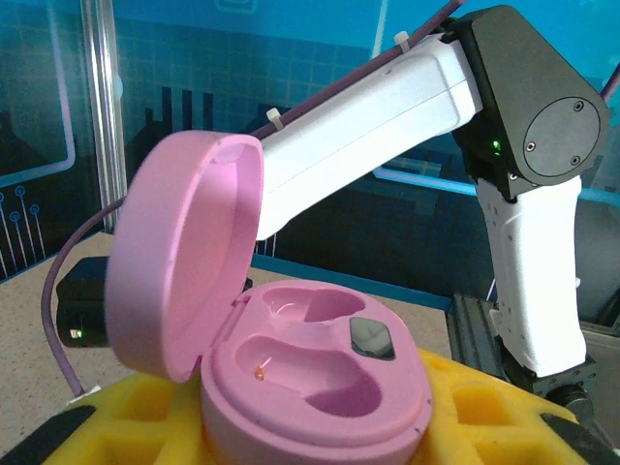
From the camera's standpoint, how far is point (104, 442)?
0.054 metres

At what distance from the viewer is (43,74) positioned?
0.612 meters

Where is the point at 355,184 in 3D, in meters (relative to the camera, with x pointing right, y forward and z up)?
(0.082, 0.688, 0.086)

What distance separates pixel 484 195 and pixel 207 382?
298mm

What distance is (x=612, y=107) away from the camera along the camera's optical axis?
55.7 centimetres

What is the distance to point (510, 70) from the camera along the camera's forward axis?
0.704 ft

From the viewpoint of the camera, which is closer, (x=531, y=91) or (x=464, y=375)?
(x=464, y=375)

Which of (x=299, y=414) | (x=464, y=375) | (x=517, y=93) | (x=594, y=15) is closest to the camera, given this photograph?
(x=299, y=414)

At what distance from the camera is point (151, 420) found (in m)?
0.067

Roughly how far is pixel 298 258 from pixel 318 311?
0.687 metres

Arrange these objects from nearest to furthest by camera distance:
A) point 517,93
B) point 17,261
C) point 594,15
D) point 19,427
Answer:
point 517,93 < point 19,427 < point 594,15 < point 17,261

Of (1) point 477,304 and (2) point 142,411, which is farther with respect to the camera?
(1) point 477,304

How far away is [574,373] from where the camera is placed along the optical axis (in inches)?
13.60

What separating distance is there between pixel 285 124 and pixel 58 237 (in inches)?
25.96

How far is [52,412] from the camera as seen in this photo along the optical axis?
40.1 cm

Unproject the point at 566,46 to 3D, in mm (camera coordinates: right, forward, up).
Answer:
(372, 542, 270)

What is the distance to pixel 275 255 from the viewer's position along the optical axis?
0.787m

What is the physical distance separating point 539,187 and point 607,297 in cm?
56.2

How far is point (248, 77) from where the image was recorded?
66.2 cm

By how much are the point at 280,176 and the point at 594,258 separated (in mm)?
646

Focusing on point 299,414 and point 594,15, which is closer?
point 299,414

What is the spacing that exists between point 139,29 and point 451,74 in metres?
0.656

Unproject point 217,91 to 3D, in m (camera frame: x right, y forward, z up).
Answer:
(-0.169, 0.685, 0.256)
